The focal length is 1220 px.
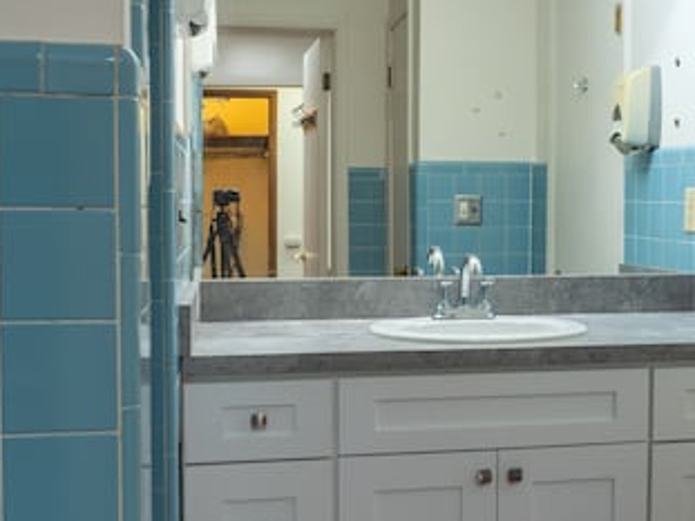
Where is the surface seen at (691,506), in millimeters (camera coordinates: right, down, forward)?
(727, 521, 2516)

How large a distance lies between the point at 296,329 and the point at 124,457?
4.74 ft

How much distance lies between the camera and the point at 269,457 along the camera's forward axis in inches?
93.6

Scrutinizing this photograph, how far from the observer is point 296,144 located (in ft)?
9.51

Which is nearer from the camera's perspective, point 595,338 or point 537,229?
point 595,338

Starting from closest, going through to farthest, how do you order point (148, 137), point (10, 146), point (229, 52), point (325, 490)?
point (10, 146) → point (148, 137) → point (325, 490) → point (229, 52)

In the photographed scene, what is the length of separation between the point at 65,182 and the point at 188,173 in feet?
4.67

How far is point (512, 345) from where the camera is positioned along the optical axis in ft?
7.96

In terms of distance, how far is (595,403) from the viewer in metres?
2.47

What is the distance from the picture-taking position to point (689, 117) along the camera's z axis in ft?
9.90

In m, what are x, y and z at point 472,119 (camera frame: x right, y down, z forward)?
(0.31, -0.35, 3.01)

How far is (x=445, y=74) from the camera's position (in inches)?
118

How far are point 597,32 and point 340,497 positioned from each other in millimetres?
1362

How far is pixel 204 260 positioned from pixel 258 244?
0.13 metres

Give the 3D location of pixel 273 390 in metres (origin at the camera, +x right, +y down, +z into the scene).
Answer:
(-0.14, 0.25, 2.38)

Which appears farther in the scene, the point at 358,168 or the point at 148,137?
the point at 358,168

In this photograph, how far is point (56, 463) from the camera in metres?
1.31

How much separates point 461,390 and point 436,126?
32.4 inches

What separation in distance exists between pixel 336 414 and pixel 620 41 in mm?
1277

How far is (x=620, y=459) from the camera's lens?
2482mm

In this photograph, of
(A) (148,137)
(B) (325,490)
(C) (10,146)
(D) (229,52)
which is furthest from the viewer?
(D) (229,52)

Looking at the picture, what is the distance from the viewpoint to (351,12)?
9.53ft
